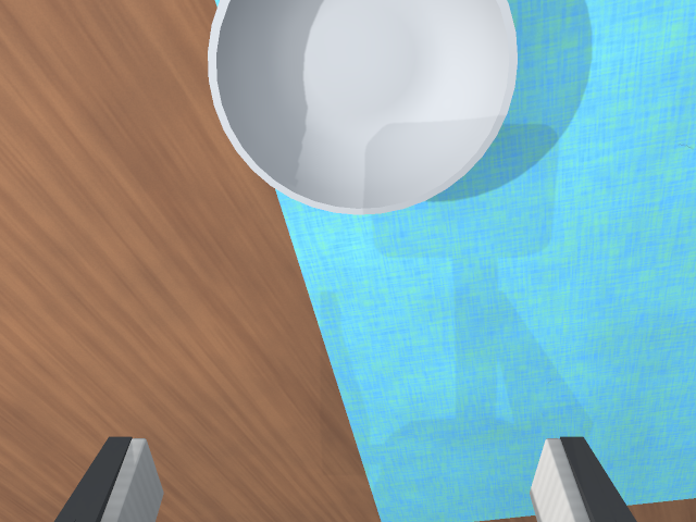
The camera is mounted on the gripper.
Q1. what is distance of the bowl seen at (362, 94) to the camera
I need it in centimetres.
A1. That's 23.6 cm.

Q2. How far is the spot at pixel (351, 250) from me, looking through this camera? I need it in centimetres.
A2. 28.6 cm.

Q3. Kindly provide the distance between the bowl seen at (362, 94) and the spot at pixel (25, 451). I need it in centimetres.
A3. They're about 33.4 cm apart.

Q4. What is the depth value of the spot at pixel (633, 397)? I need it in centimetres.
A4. 35.0 cm.

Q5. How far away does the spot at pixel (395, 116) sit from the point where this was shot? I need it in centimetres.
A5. About 24.1 cm.

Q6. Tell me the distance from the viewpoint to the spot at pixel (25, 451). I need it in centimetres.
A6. About 38.5 cm.

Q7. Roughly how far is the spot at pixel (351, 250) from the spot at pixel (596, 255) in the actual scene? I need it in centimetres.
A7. Estimated: 12.3 cm.

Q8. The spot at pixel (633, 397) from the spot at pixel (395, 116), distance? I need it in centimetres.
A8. About 23.8 cm.

